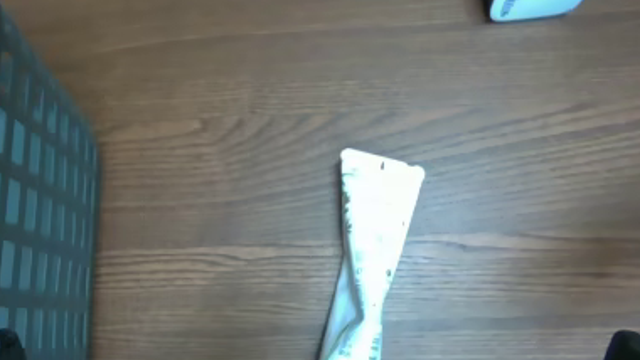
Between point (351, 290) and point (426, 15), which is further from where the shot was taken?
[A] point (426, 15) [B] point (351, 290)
A
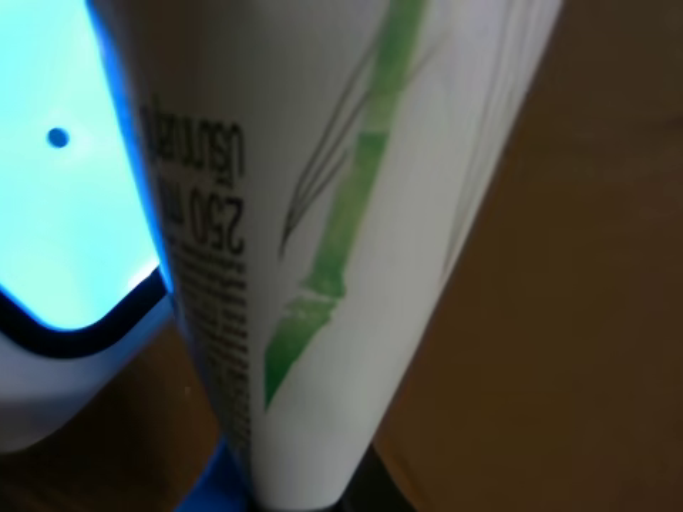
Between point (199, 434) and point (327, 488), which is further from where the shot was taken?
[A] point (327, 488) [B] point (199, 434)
B
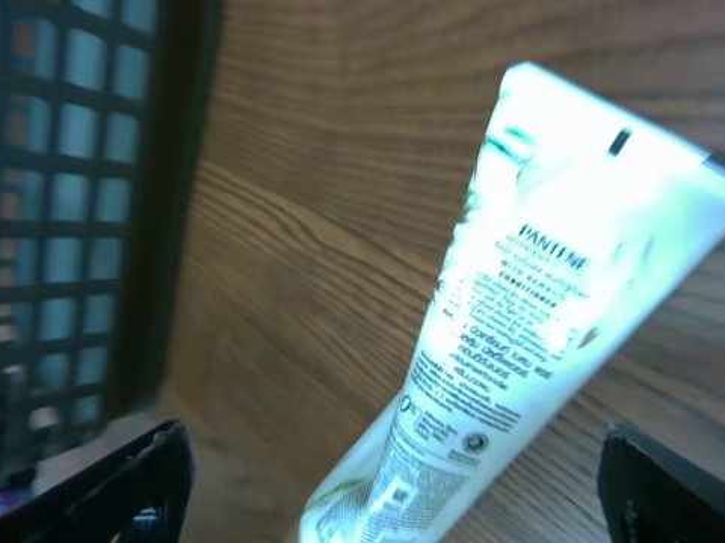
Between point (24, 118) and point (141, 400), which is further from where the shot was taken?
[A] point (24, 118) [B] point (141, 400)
B
